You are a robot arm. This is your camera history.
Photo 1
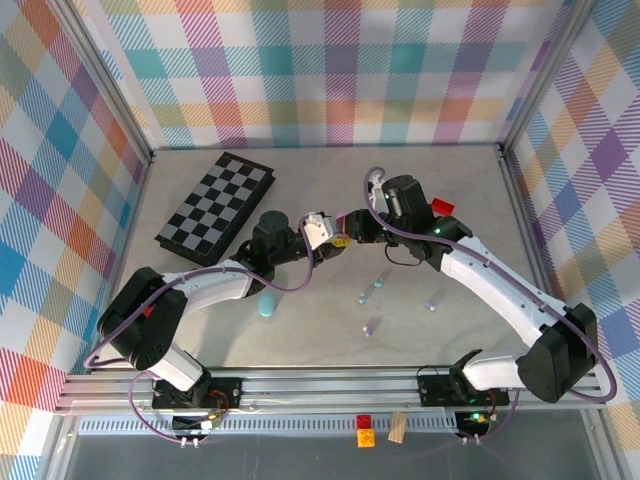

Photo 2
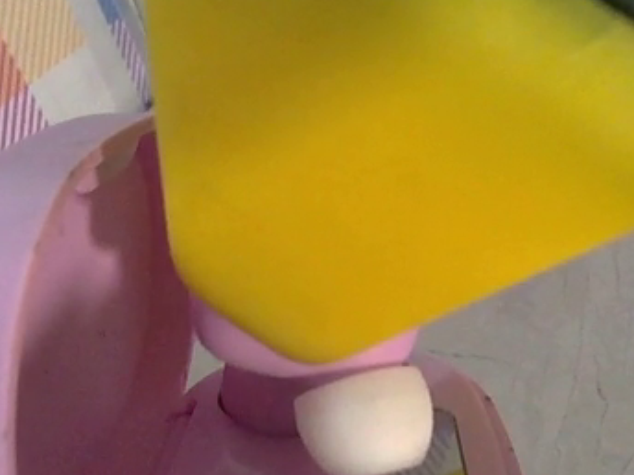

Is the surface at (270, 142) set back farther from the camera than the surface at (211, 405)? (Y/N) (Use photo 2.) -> N.
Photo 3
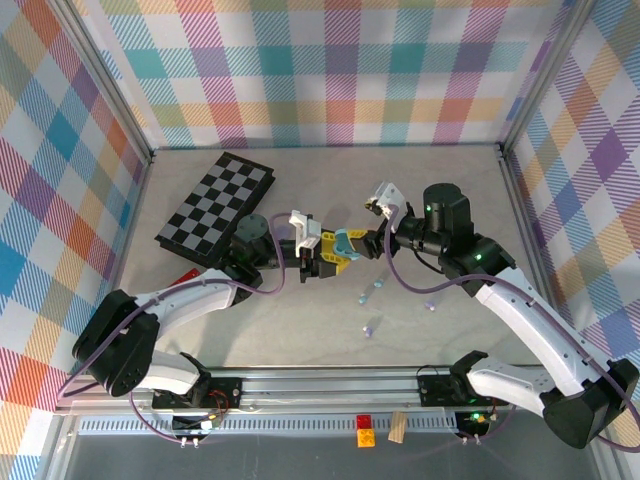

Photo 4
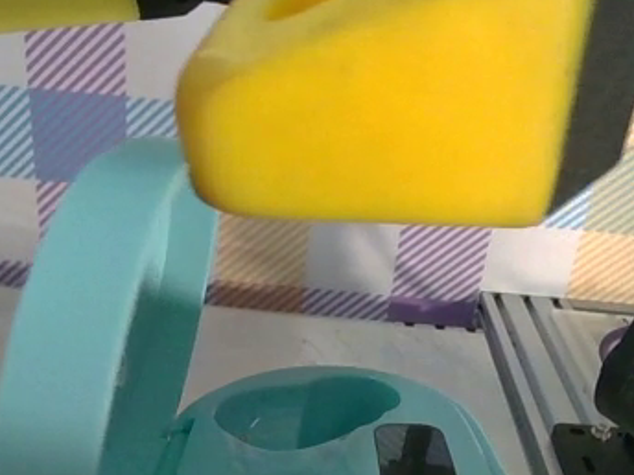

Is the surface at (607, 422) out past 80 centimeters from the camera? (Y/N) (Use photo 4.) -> N.
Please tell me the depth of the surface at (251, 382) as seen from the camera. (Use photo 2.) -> 8.0 centimeters.
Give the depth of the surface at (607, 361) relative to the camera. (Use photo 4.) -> 39.3 centimeters.
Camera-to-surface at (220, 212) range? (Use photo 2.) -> 4.8 centimeters.
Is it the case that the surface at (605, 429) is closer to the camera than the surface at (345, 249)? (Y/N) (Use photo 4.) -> Y.
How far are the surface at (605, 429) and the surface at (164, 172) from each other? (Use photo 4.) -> 53.4 centimeters.
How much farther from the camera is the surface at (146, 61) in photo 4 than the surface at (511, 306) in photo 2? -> 26.2 centimeters.
